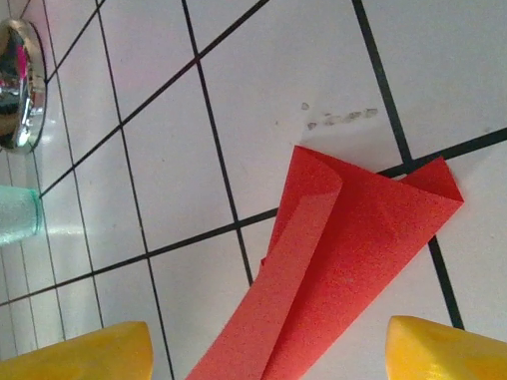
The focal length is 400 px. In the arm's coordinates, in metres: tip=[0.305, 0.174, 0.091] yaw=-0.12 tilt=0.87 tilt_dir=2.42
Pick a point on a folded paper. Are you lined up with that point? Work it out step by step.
Folded paper: at (346, 251)
Spot straight below the gripper: (412, 280)
Offset right in the image: about -0.018 m
Offset up in the image: about 0.012 m
Image right, in the arm's axes = (cos(yaw), sin(yaw)) = (cos(-0.12), sin(-0.12)) = (0.993, -0.120)
Image up, in the arm's axes = (-sin(yaw), cos(yaw)) = (0.120, 0.993)
Move = offset right * image right + offset up * image up = -0.018 * (0.993, -0.120) + 0.012 * (0.120, 0.993) = (-0.016, 0.014) m
New position = tip + move = (0.305, 0.174) + (-0.016, 0.014) = (0.289, 0.188) m
Length of the move = sqrt((-0.016)^2 + 0.014^2) = 0.021 m
Lined up (within 0.02 m)? 0.021 >= 0.02, so no
